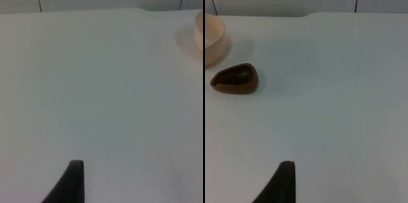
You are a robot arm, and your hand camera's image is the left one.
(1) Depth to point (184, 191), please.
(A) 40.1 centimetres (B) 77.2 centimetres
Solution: (A)
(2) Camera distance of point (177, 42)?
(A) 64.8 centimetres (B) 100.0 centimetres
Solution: (A)
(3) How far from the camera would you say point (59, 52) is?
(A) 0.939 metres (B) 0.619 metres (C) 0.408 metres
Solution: (B)
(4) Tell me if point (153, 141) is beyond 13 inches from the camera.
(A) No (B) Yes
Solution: (B)
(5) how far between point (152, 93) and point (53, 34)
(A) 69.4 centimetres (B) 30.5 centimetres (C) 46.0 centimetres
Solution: (B)
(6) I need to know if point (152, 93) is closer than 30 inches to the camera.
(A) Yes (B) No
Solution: (A)
